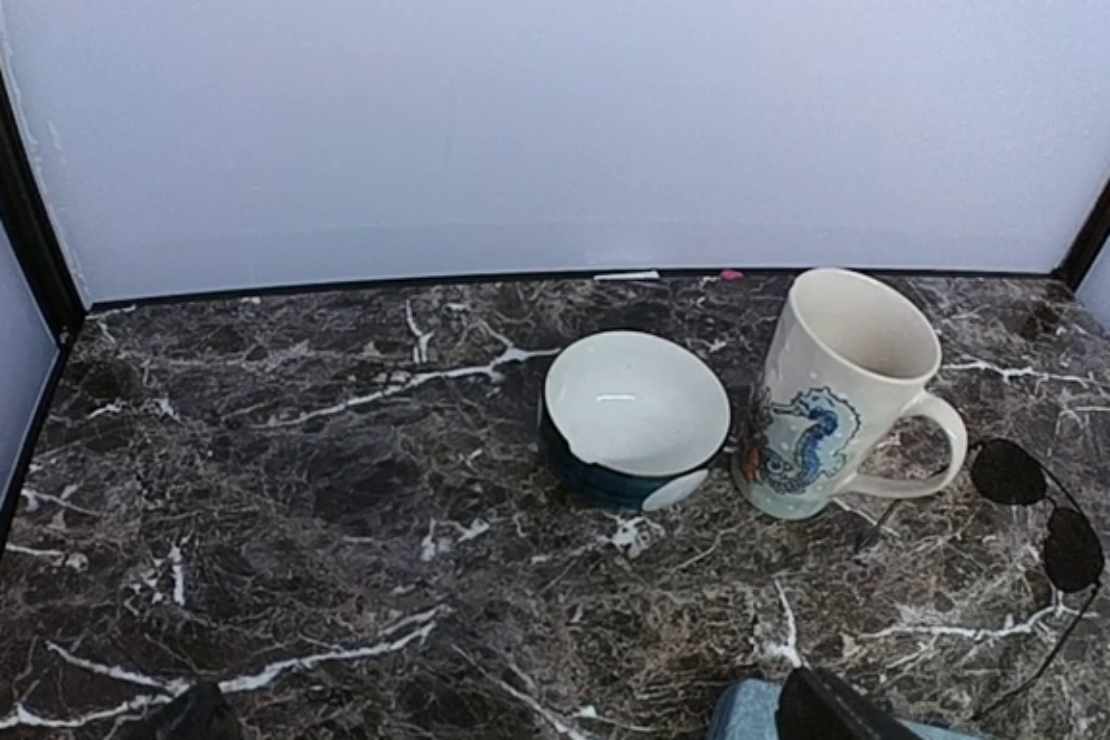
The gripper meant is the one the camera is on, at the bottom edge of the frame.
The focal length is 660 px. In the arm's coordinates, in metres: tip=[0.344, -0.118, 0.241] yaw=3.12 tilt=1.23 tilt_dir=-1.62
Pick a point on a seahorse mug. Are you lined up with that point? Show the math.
Seahorse mug: pixel (816, 376)
Where the gripper would land if lowered vertically: below the picture
Offset right in the picture: about 0.167 m
Offset up in the picture: about 0.192 m
Picture right, in the arm's axes = (cos(yaw), sin(yaw)) = (cos(3.12), sin(3.12)) = (-1.000, 0.022)
Picture up, in the arm's axes = (-sin(yaw), cos(yaw)) = (-0.022, -1.000)
Move = offset right * picture right + offset up * picture up = 0.167 * (-1.000, 0.022) + 0.192 * (-0.022, -1.000) = (-0.171, -0.188) m
Goal = tip + move = (0.344, -0.118) + (-0.171, -0.188) = (0.173, -0.306) m
Length of the move = sqrt((-0.171)^2 + (-0.188)^2) = 0.254 m
Lined up (within 0.02 m)? 0.254 >= 0.02, so no
